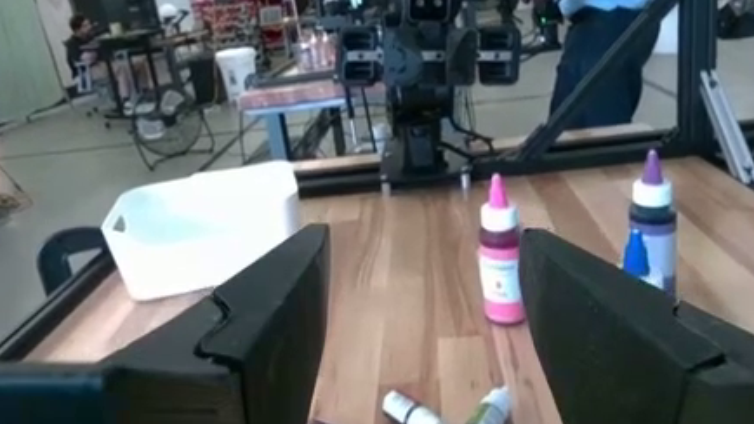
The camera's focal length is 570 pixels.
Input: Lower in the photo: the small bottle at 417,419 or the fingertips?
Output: the small bottle at 417,419
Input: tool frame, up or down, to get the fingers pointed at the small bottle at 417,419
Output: down
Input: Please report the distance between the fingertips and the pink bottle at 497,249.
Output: about 0.335 meters
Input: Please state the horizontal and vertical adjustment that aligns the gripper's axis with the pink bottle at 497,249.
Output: 0.076 meters to the right, then 0.158 meters down
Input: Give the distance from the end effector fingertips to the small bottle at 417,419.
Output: about 0.275 meters
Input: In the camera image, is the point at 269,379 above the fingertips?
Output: no
